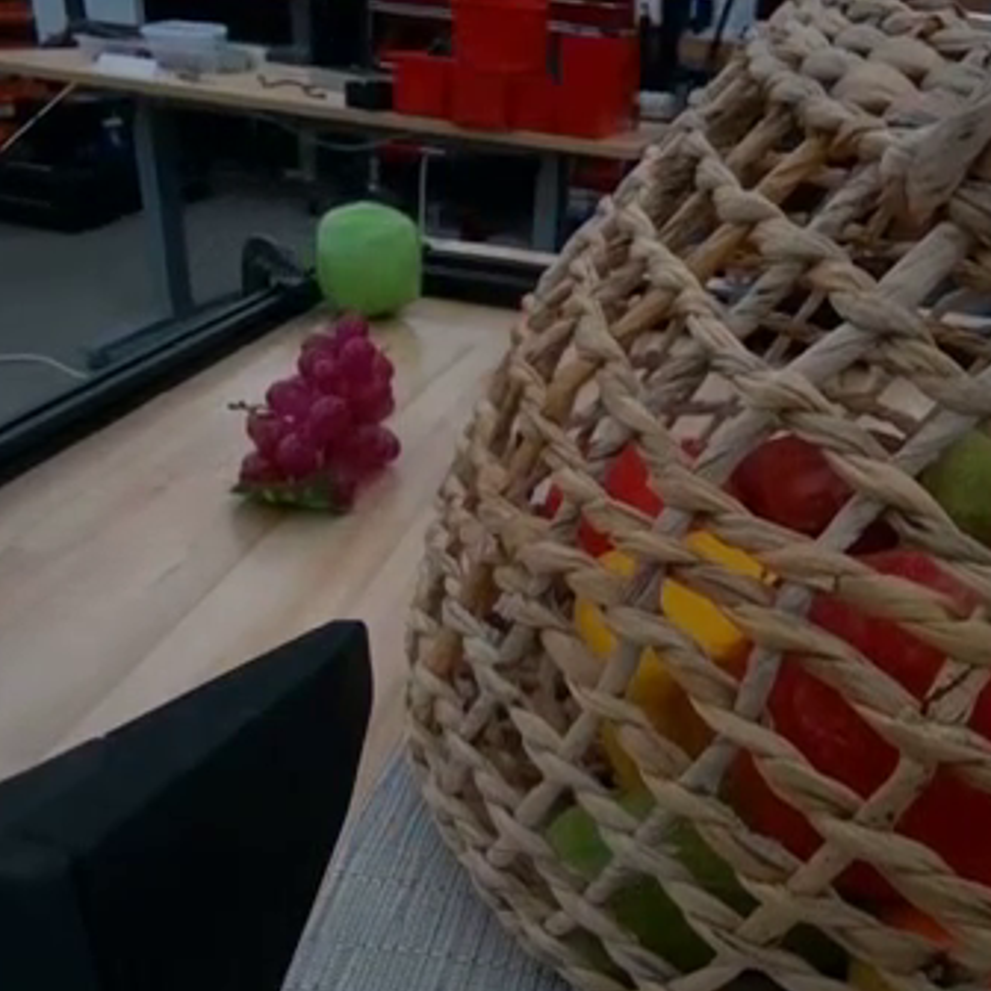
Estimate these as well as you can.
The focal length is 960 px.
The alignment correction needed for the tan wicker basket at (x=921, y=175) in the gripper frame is 0.04 m right and 0.05 m up.
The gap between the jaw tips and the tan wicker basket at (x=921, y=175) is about 0.09 m.
